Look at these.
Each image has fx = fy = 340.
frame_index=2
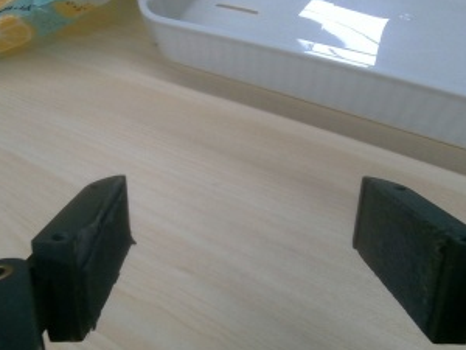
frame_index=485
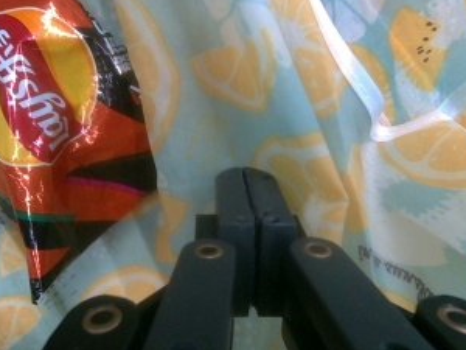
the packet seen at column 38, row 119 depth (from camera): 0.093 m.
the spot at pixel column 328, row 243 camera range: 0.074 m.
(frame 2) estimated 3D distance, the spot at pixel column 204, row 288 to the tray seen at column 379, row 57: 0.185 m.
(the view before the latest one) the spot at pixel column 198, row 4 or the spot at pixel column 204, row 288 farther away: The spot at pixel column 198, row 4.
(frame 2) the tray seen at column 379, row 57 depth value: 0.228 m.
